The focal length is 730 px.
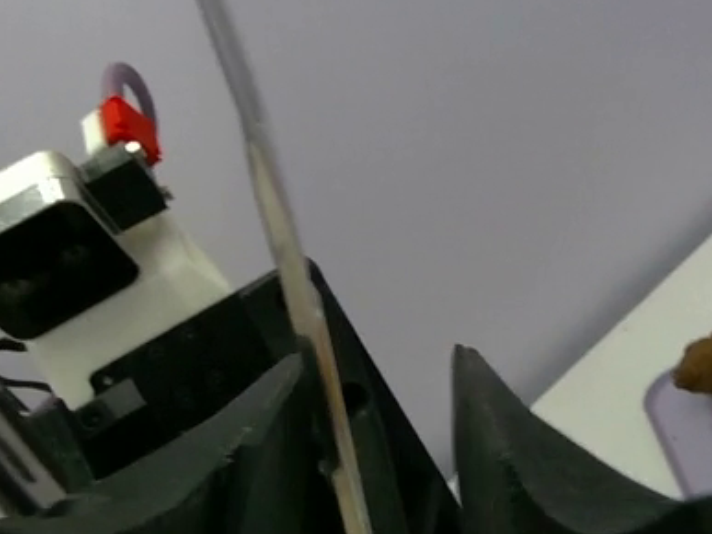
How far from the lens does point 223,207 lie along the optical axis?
2.550 ft

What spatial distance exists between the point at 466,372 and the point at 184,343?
4.40 inches

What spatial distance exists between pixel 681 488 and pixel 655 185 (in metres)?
0.381

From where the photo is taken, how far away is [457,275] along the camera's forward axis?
0.831m

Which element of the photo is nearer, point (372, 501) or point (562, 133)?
point (372, 501)

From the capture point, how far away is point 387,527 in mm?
166

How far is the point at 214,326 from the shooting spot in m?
0.212

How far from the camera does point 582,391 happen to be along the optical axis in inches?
31.51

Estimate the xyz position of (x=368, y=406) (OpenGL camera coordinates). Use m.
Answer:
(0.004, -0.036, -0.186)

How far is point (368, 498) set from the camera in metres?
0.171

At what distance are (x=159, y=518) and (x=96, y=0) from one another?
0.744 meters

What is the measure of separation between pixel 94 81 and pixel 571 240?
0.542 metres

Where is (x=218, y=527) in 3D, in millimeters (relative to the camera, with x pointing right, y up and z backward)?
(-15, -29, -80)

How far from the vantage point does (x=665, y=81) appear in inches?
31.94

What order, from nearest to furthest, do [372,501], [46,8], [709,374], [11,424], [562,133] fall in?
[372,501] < [11,424] < [709,374] < [46,8] < [562,133]

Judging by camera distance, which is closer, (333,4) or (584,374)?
(333,4)

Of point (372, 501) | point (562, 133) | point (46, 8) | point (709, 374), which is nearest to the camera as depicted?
point (372, 501)

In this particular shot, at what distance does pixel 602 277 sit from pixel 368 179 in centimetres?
30.8

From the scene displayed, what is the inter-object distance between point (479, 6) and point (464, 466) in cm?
72.0

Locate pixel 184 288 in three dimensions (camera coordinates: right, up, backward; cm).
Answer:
(-5.1, -0.6, -22.2)

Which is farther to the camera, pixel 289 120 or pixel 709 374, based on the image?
pixel 289 120

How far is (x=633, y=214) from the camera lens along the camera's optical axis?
0.843 m

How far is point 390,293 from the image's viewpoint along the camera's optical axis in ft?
2.709
